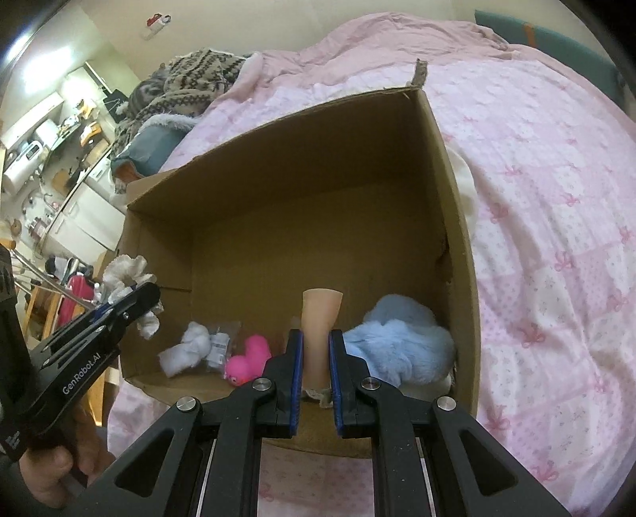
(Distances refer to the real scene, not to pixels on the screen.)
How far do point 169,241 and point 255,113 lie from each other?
1.605 ft

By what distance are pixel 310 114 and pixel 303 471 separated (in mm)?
258

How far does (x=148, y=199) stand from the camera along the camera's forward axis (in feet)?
0.621

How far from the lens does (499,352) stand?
149 mm

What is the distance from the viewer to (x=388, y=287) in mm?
187

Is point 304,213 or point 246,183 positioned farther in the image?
point 304,213

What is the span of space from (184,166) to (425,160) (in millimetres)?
174

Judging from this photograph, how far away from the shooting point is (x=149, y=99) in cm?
57.8

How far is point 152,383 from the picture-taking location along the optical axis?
0.173 metres

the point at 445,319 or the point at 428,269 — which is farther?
the point at 428,269

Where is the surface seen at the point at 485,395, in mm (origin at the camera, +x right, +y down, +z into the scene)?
(124, 87, 131)

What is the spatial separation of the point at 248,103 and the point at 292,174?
703 millimetres

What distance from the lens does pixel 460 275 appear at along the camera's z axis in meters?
0.094

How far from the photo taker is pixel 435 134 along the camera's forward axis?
0.297ft

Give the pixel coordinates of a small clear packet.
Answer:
(220, 341)

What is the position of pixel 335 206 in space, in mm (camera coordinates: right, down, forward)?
(17, -62, 214)

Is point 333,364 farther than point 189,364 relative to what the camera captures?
No

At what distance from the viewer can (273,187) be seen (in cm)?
20.5
